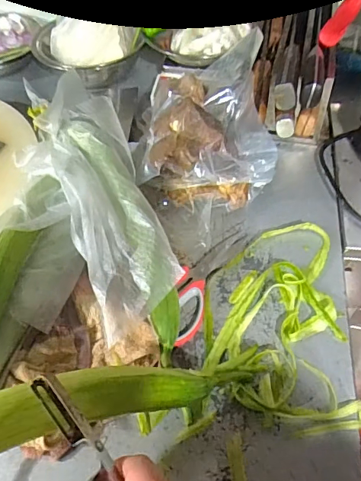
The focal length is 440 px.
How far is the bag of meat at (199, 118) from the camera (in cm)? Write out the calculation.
Opposite edges: (244, 37), (244, 206)
Actual size: about 23.0 cm
Size in the image = 206 - 37 = 169 px
Depth = focal length * actual size / size in the image = 440 * 23.0 / 169 = 59.9 cm
